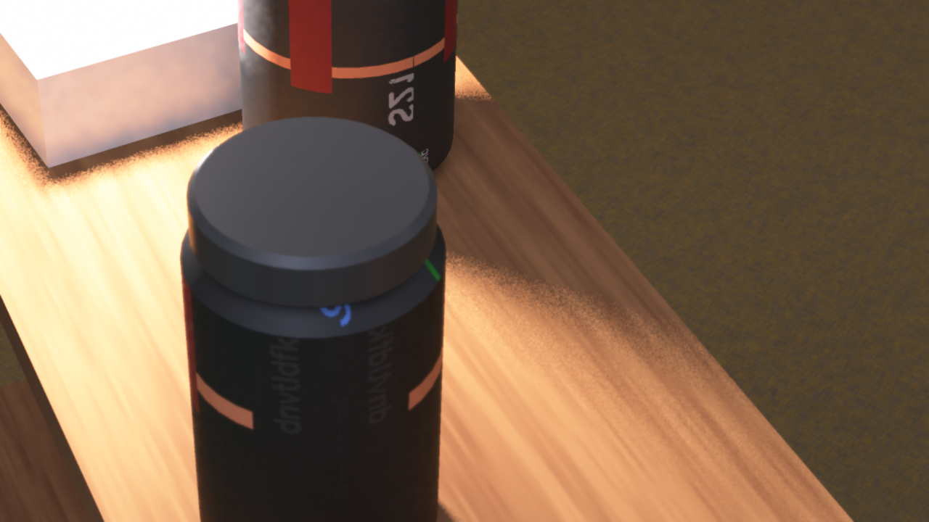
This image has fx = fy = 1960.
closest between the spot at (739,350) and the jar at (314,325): jar at (314,325)
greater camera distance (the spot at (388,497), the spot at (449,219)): spot at (449,219)
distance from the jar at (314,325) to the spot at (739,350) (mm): 1979
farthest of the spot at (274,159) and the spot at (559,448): spot at (559,448)
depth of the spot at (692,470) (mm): 549
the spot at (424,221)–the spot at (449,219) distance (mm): 186
